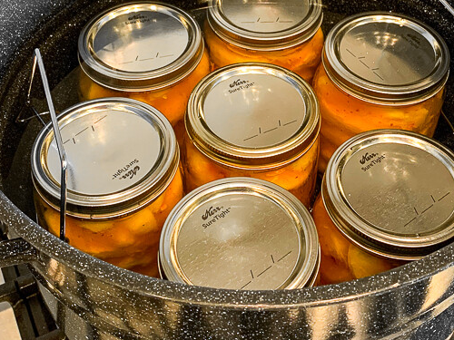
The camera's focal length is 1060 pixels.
Measured in 3D, the distance from the metal rack handle seen at 56,137 to the silver metal jar lid seen at 241,238 is 12.4 cm.
The estimate for the length of the silver metal jar lid seen at 241,238 is 9.1 cm.
